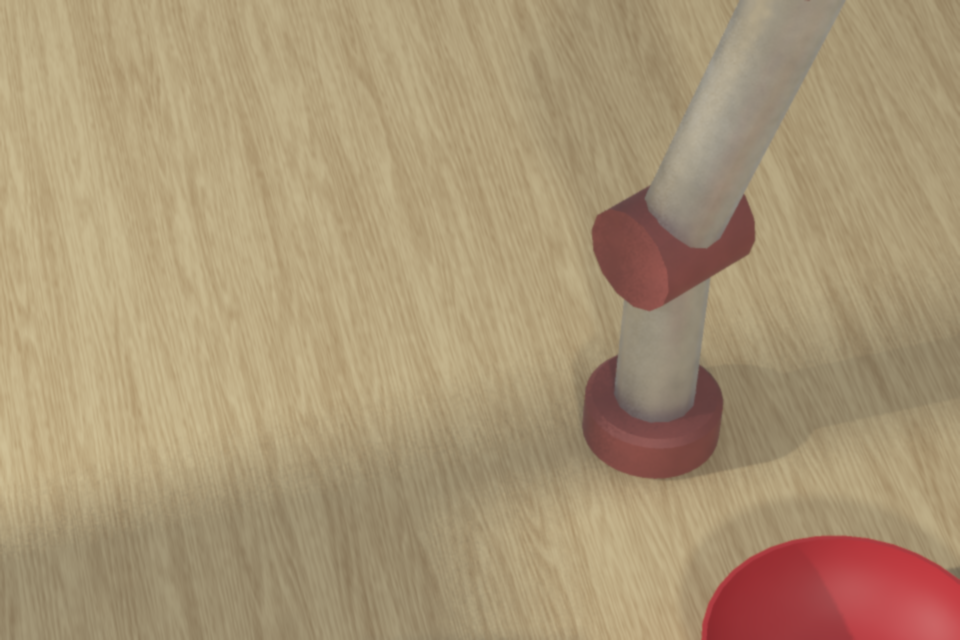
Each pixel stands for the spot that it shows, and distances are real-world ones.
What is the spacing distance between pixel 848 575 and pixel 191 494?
1.303 feet

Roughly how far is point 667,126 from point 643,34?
0.103 m

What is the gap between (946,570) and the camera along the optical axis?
1683 mm

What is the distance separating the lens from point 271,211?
6.416ft

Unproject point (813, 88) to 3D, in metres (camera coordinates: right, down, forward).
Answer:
(0.236, -0.164, 2.073)

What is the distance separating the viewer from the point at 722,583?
1669 millimetres

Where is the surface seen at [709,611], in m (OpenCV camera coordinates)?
(0.130, 0.165, 1.653)

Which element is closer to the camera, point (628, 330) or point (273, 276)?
point (628, 330)

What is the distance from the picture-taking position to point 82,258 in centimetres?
191.5

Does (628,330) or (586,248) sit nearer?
(628,330)

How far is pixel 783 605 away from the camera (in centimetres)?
170.1

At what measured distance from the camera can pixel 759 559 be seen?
168.5cm

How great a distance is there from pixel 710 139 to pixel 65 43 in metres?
0.644

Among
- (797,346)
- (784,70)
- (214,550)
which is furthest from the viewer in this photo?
(797,346)

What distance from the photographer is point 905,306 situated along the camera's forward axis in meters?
1.915

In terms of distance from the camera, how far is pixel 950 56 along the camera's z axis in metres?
2.105

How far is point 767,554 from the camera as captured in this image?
1.687 meters

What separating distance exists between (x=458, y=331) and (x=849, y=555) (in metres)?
0.318

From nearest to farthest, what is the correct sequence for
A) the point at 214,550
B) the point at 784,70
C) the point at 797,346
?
1. the point at 784,70
2. the point at 214,550
3. the point at 797,346

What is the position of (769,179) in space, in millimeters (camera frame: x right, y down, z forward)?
(198, -96, 2000)

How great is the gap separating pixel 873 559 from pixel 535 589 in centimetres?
19.9

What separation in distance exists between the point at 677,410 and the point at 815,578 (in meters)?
0.142

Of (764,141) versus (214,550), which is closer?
(764,141)
